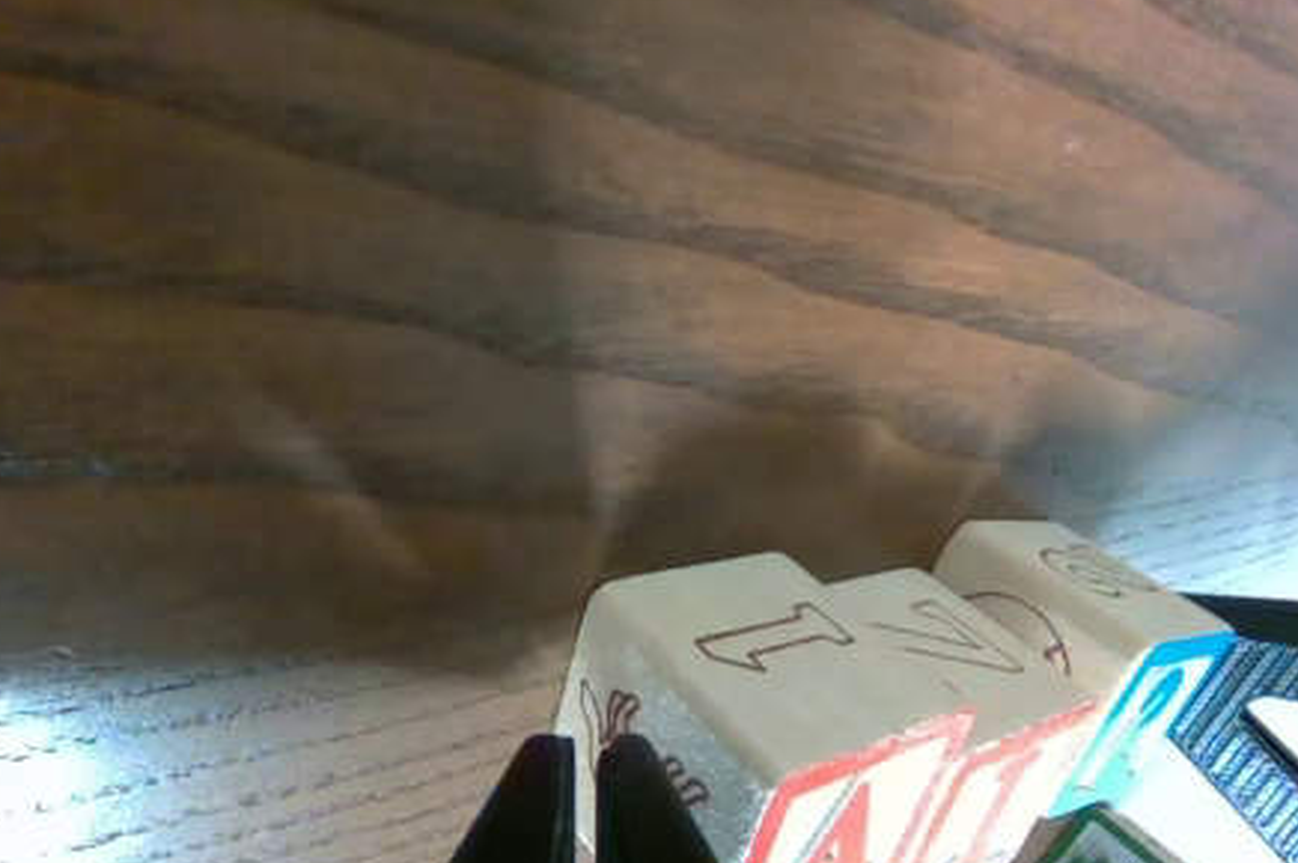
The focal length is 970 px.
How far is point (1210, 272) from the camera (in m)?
0.149
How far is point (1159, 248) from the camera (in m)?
0.138
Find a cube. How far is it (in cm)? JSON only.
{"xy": [1129, 638], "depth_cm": 12.5}
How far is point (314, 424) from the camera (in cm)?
7.8
